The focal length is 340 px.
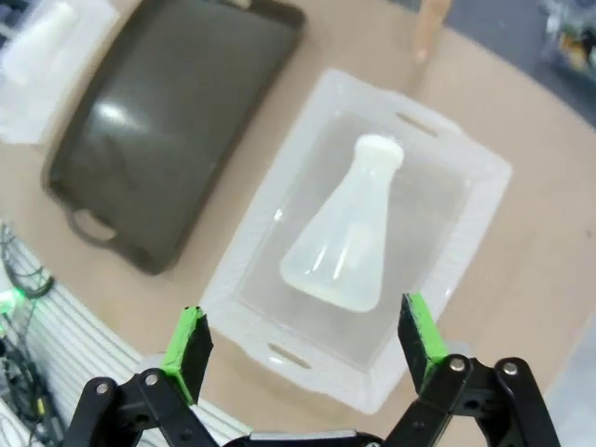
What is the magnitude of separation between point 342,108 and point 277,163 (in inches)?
4.62

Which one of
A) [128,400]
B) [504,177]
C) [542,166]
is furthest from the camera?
[542,166]

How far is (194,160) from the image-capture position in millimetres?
406

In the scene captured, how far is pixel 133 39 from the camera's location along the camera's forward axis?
424 millimetres

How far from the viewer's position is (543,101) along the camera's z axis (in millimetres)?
342

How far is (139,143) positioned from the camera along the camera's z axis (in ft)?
1.374

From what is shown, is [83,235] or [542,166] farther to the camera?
[83,235]

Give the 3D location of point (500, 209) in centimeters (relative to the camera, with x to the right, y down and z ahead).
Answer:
(24.3, -2.6, 35.5)

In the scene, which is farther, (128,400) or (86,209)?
(86,209)

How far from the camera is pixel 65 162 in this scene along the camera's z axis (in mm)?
436

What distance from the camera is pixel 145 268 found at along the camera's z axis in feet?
1.296

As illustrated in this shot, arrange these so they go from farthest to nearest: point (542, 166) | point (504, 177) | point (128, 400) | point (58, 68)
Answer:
point (58, 68)
point (542, 166)
point (504, 177)
point (128, 400)

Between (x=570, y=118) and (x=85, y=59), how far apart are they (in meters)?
0.758

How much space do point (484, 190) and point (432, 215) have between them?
70 millimetres

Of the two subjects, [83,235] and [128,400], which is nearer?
[128,400]

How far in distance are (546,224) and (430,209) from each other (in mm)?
163

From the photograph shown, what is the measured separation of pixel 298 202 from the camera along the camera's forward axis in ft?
1.276

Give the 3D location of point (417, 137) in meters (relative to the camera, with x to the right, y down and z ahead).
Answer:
(0.129, -0.102, 0.341)

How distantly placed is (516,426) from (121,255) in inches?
17.37

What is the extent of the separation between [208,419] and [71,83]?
67.1 centimetres

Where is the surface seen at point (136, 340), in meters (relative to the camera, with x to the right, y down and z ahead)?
(-0.233, 0.157, 0.427)

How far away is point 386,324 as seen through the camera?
1.243ft

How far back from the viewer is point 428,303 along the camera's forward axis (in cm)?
31.8
